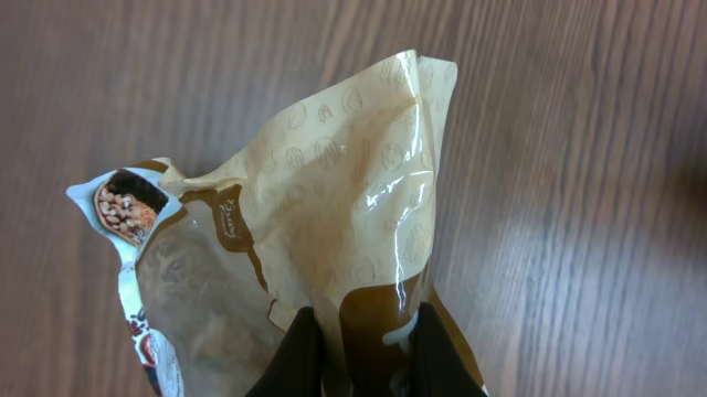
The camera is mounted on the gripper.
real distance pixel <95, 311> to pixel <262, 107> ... 0.160 m
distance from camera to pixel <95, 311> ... 0.215 m
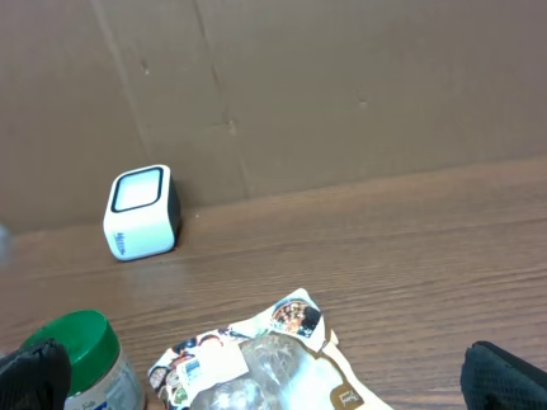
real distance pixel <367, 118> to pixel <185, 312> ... 0.350 m
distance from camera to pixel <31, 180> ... 0.709 m
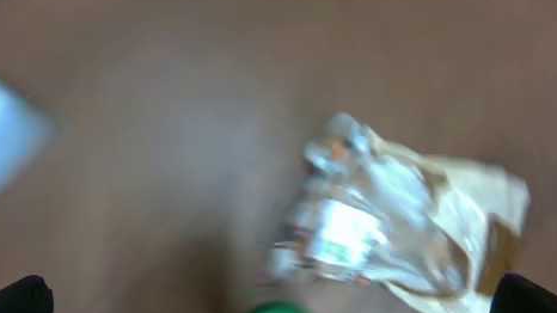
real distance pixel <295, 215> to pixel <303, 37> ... 0.171 m
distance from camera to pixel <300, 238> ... 0.323 m
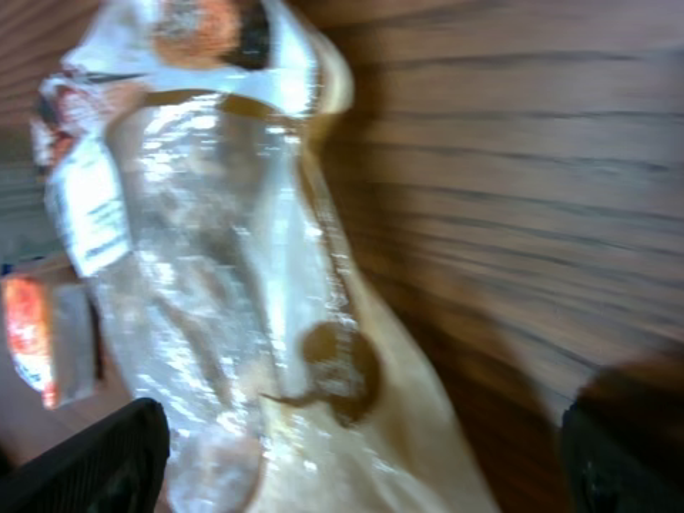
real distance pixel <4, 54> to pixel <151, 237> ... 0.196 m
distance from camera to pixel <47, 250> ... 0.206 m
